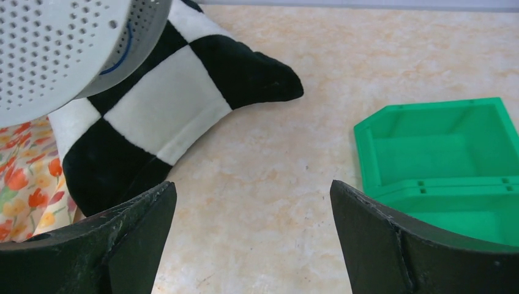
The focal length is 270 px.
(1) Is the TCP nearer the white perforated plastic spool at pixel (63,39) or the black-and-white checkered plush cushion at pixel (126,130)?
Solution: the white perforated plastic spool
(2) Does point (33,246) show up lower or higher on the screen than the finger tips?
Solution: lower
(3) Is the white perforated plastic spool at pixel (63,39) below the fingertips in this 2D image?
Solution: no
